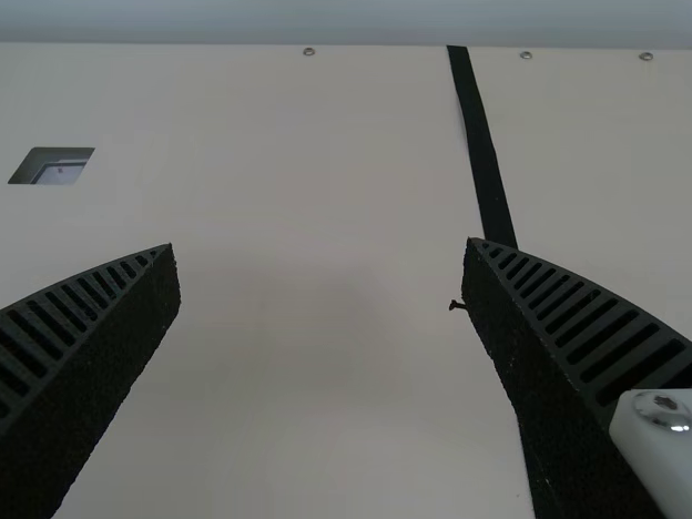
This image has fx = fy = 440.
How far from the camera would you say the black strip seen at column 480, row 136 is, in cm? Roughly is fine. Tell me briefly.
Depth: 42 cm.
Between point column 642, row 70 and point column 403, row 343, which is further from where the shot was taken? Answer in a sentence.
The farther one is point column 642, row 70.
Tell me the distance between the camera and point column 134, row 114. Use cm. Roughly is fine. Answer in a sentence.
I'd estimate 45 cm.
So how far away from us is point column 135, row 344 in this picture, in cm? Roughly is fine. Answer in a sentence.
Point column 135, row 344 sits about 10 cm away.
